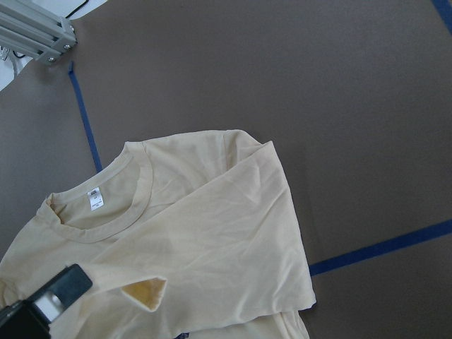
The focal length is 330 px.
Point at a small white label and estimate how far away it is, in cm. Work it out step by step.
Pixel: (96, 200)
Opposite edges: (93, 189), (97, 207)
Span in pixels = sqrt((97 - 93)^2 + (207 - 189)^2) = 18 px
Real span: about 2.4 cm
Depth = focal length * real span / span in pixels = 330 * 2.4 / 18 = 44.0 cm
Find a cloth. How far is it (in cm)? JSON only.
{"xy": [191, 247], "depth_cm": 34.6}
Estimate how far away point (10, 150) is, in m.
0.505
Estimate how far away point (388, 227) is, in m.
0.277
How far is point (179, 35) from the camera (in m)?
0.383
